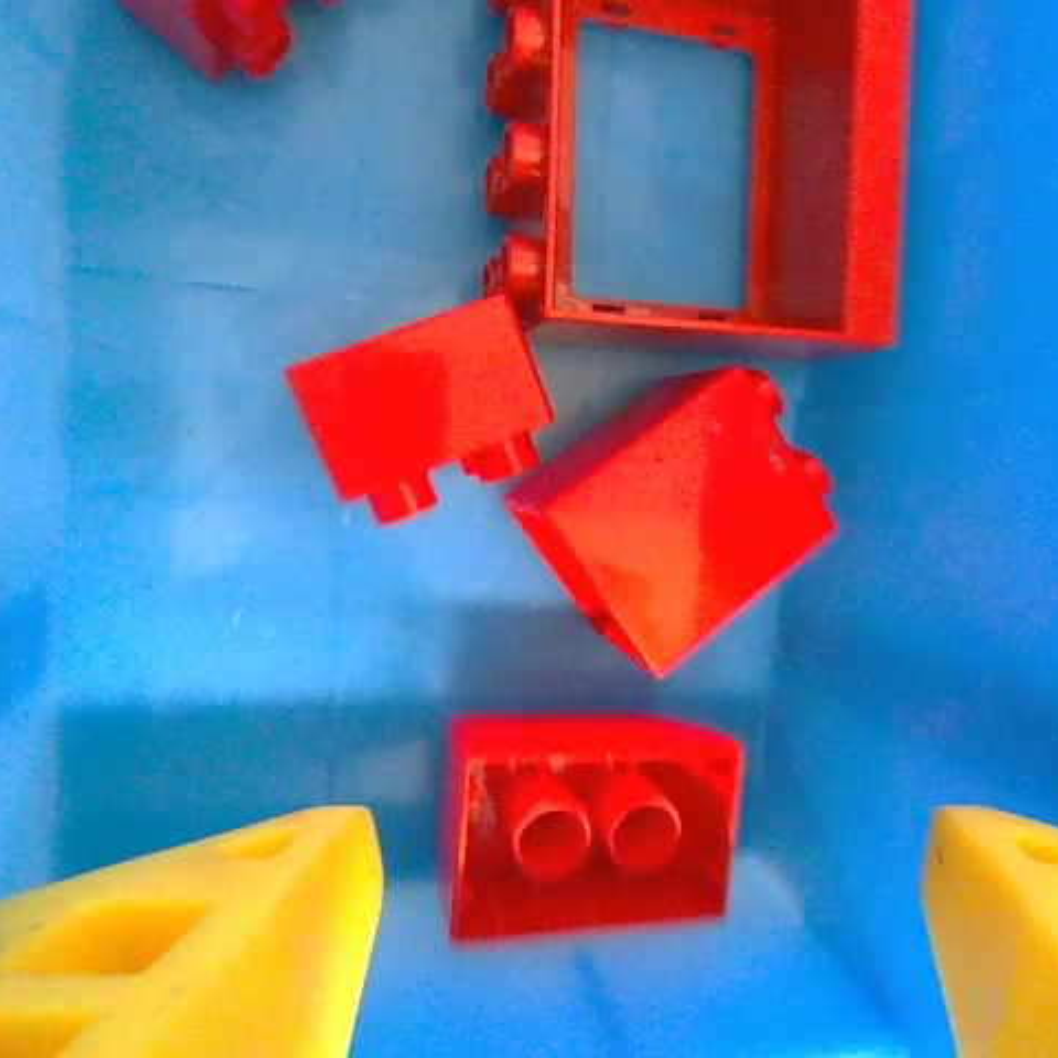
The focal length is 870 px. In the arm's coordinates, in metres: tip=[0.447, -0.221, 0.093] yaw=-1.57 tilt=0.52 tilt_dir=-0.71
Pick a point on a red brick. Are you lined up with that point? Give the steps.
Red brick: at (591, 823)
Spot straight below the gripper: (541, 726)
Offset right in the image ≈ 0.007 m
Offset up in the image ≈ -0.016 m
Image right, in the arm's axes = (cos(yaw), sin(yaw)) = (cos(-1.57), sin(-1.57)) = (0.001, -1.000)
Image up, in the arm's axes = (-sin(yaw), cos(yaw)) = (1.000, 0.001)
Move = offset right * image right + offset up * image up = 0.007 * (0.001, -1.000) + (-0.016) * (1.000, 0.001) = (-0.016, -0.007) m
Goal = tip + move = (0.447, -0.221) + (-0.016, -0.007) = (0.431, -0.228) m
Length of the move = sqrt((-0.016)^2 + (-0.007)^2) = 0.017 m
Lined up (within 0.02 m)? 0.017 < 0.02, so yes
